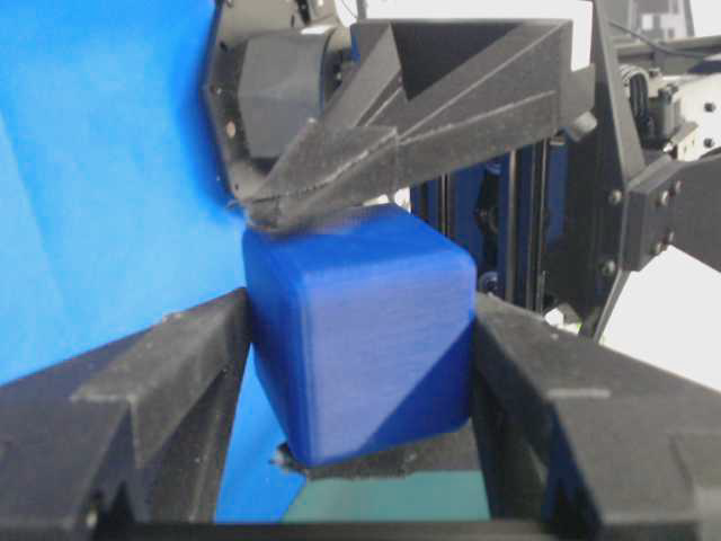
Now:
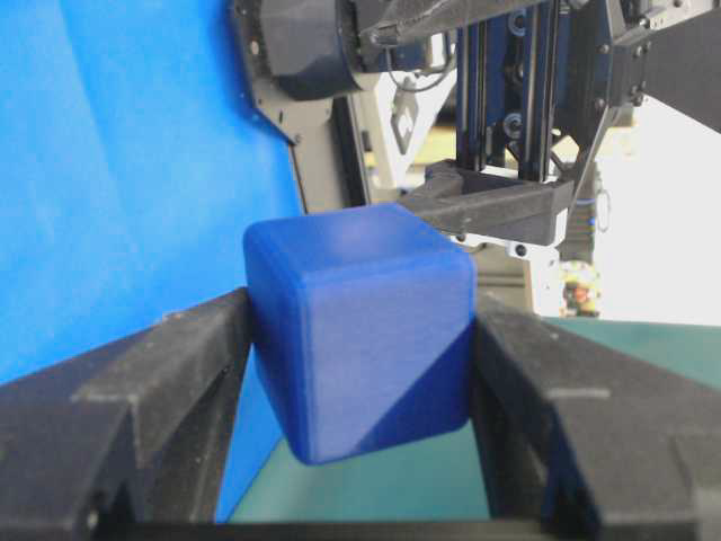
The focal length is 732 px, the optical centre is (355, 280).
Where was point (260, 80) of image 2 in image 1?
[237, 163]
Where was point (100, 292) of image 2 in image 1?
hidden
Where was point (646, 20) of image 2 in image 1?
[671, 145]
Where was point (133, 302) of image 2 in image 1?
hidden
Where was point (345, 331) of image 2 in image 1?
moved
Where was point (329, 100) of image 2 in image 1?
hidden
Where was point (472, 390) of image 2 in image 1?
on the gripper
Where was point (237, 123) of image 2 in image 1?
[209, 208]
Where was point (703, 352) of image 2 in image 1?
out of view
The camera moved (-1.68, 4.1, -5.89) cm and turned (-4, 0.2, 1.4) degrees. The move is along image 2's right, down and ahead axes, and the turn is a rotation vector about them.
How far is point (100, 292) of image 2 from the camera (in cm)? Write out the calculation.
Match in image 1: hidden, so can't triangulate
Depth by eye ≈ 48.0 cm
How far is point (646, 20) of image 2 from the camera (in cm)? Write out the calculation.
Match in image 1: (671, 145)
Lens distortion: small
With the camera's turn undone = (671, 145) rotated by (4, -0.2, -1.4) degrees = (669, 84)
Parallax in y = 84 - 20 = 64 px
Pixels from centre = 84 - 280 = -196 px
Depth = (focal length · move down - pixels from centre · move ahead) / parallax = (732 · 4.1 - (-196) · (-5.89)) / 64 = (3001.2 - 1154.44) / 64 = 1846.76 / 64 = 28.9 cm
